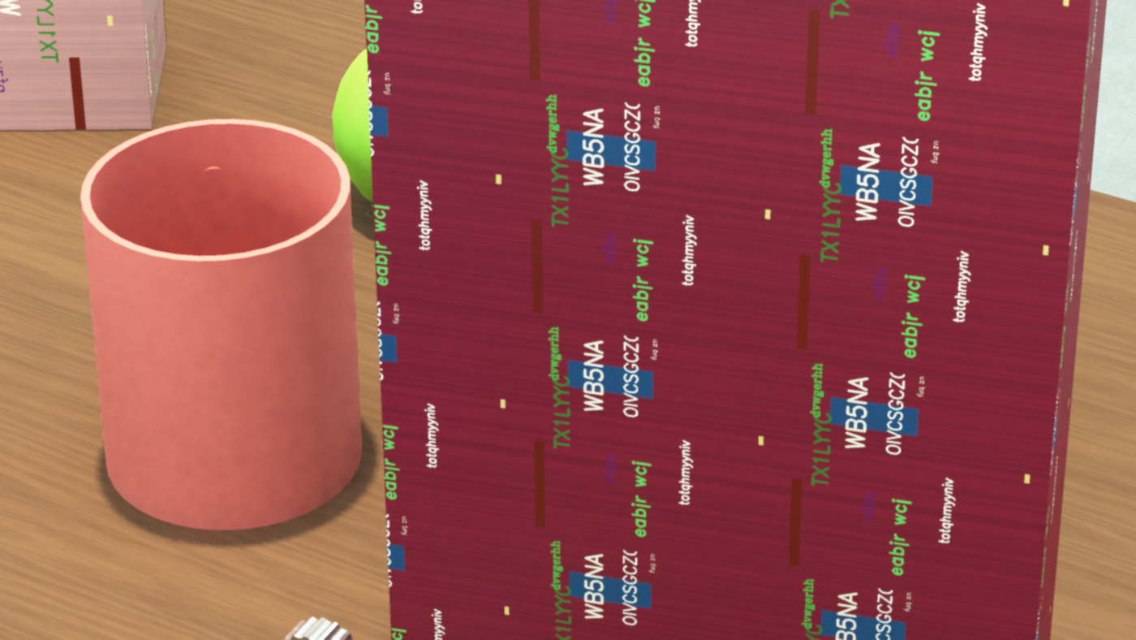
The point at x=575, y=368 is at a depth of 107.1 cm.
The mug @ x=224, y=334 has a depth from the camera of 120.9 cm.
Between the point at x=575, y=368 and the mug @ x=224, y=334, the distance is 18.1 cm.
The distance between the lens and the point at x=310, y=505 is 126.2 cm.
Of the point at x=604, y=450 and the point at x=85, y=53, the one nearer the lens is the point at x=604, y=450.
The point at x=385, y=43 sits 102.5 cm from the camera.
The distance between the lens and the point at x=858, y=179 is 101.0 cm.
